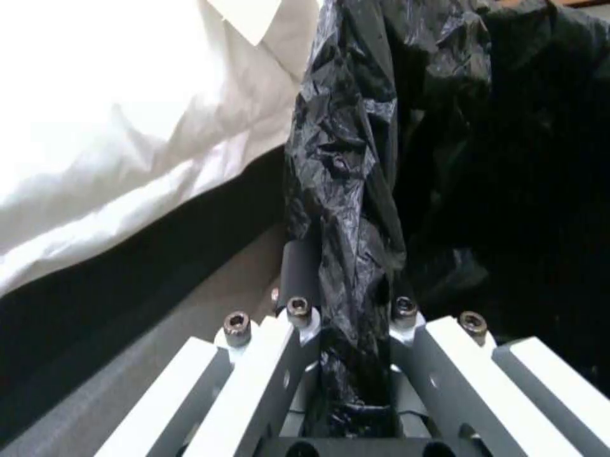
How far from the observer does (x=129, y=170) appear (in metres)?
0.31

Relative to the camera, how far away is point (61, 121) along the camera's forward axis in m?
0.25

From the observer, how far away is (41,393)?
32.0 cm

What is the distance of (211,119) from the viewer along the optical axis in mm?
373

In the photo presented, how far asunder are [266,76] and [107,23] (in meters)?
0.20

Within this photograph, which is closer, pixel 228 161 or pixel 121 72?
pixel 121 72

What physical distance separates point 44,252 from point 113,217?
0.06 metres

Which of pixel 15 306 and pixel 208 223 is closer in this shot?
pixel 15 306

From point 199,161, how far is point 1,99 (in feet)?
0.59

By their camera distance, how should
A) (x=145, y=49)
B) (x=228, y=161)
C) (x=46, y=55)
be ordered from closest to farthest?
(x=46, y=55) → (x=145, y=49) → (x=228, y=161)

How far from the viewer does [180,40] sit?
32.8cm

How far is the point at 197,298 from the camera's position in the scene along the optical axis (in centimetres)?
48.7

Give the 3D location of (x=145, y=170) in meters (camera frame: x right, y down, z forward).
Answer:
(-0.170, -0.049, 0.323)

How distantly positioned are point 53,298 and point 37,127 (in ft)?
0.44

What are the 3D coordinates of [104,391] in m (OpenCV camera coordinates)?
(-0.245, 0.143, 0.371)

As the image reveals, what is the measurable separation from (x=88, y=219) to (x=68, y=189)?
0.03 m

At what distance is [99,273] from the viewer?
0.34 m

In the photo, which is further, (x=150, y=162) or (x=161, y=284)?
(x=161, y=284)

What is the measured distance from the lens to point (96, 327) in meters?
0.35

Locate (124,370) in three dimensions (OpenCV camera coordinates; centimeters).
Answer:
(-23.4, 13.2, 39.2)

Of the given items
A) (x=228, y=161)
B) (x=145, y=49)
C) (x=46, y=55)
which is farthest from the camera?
(x=228, y=161)

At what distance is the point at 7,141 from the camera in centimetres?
22.7

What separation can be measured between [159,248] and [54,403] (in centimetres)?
16.2
